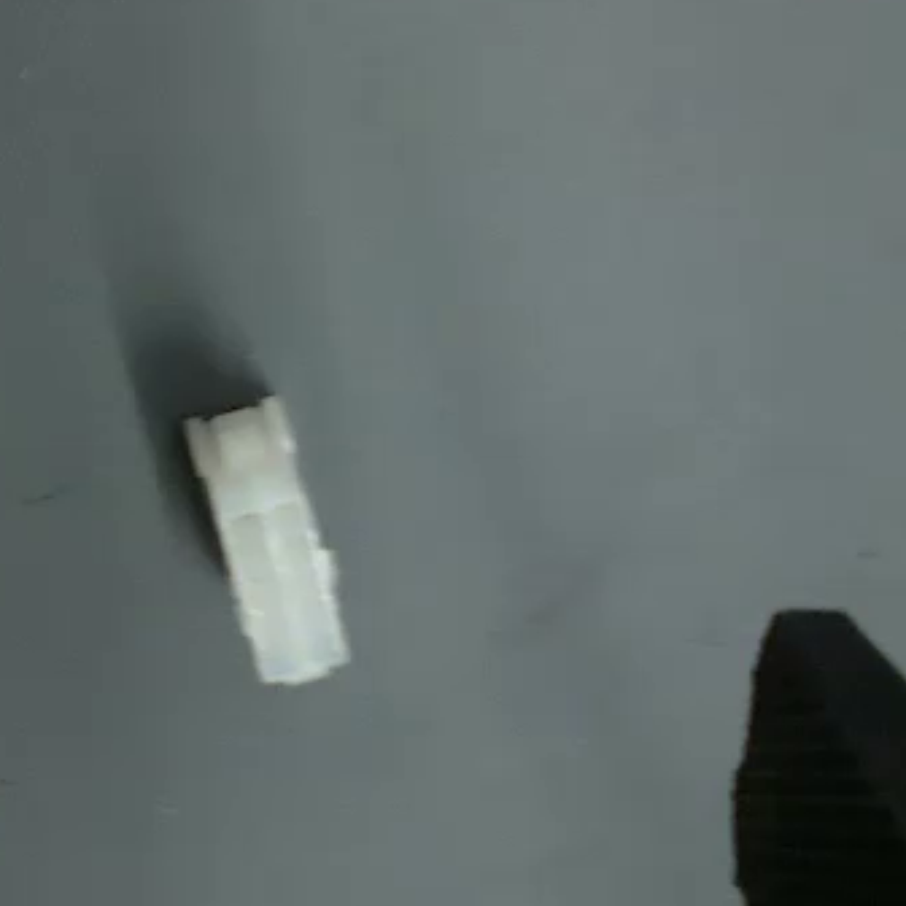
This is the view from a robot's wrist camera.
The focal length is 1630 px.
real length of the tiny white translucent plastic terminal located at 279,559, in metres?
Roughly 0.032 m.

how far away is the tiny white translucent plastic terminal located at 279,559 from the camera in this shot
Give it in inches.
Roughly 7.3 in.

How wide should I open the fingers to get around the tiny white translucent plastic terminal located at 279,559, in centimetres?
Roughly 1.1 cm.

